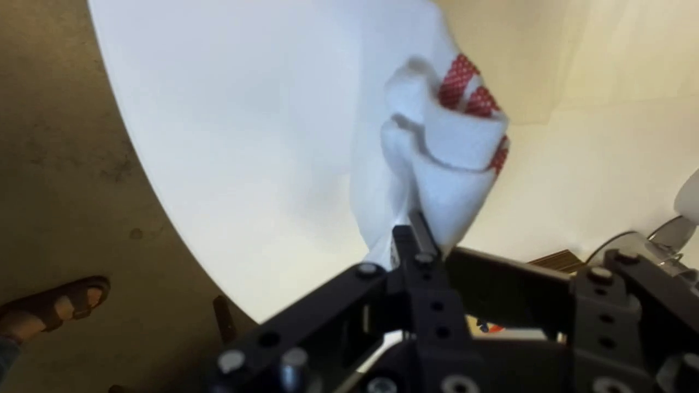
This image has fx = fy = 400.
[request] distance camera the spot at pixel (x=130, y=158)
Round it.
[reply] About 102 cm
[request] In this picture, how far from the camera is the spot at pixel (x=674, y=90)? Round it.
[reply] About 34 cm
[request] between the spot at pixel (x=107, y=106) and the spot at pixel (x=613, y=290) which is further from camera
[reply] The spot at pixel (x=107, y=106)
